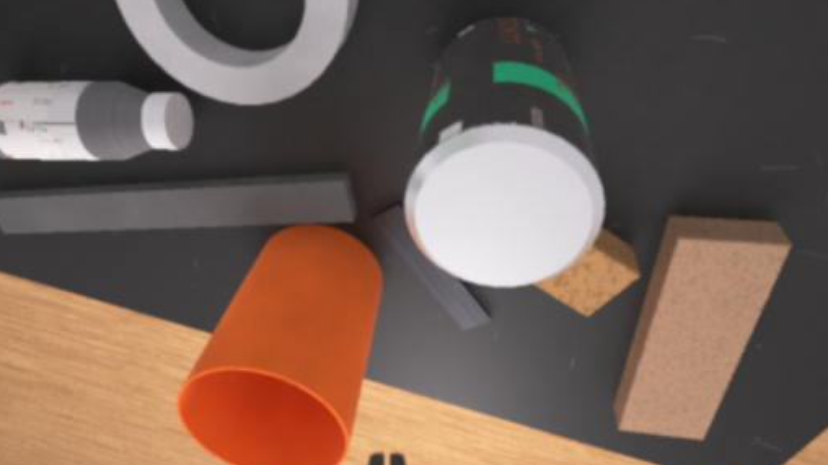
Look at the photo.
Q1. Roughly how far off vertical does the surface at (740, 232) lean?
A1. 1°

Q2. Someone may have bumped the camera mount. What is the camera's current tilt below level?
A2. 53°

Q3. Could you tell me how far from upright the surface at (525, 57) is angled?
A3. 0°

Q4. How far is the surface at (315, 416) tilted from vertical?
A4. 1°

